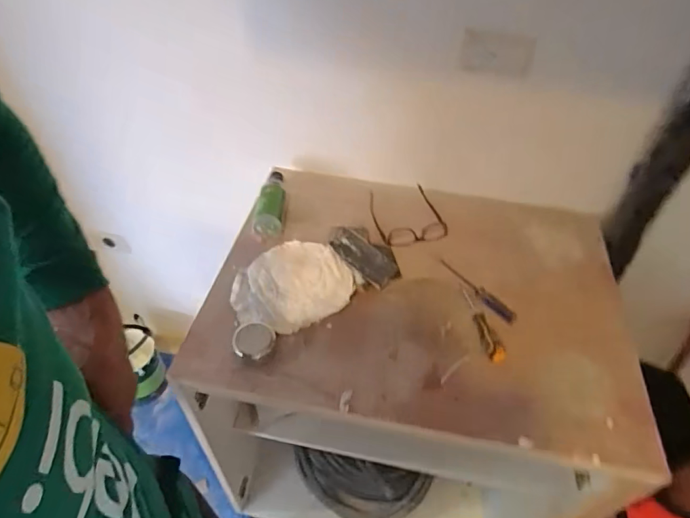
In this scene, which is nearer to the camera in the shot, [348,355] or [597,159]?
[348,355]

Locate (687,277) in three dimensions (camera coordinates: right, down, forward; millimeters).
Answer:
(877, 48, 1147)

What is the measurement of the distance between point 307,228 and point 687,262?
965 mm

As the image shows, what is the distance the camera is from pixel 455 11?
638mm

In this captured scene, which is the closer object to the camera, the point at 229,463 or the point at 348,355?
the point at 348,355

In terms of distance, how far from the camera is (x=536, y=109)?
799 millimetres

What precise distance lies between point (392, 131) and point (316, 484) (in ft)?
3.198

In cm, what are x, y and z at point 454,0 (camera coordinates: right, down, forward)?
(15.1, -35.5, 61.8)

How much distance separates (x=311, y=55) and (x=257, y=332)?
1.551ft

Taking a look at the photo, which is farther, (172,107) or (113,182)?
(113,182)

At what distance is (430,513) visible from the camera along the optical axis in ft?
4.247

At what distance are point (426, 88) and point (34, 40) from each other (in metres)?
0.709

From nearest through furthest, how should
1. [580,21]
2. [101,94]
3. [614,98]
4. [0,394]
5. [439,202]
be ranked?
[0,394]
[580,21]
[614,98]
[101,94]
[439,202]

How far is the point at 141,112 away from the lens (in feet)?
3.008

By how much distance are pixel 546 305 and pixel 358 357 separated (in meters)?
0.358

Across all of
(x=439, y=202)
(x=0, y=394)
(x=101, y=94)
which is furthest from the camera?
(x=439, y=202)

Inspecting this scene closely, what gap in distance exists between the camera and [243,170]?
3.458ft

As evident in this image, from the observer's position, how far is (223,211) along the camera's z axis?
3.721 ft

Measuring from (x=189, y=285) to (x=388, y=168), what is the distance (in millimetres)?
641

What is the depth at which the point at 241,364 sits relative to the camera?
71.1 centimetres

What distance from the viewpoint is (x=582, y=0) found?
0.594 m

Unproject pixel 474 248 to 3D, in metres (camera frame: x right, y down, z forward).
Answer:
(0.264, -0.022, 0.911)

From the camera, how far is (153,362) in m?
1.496
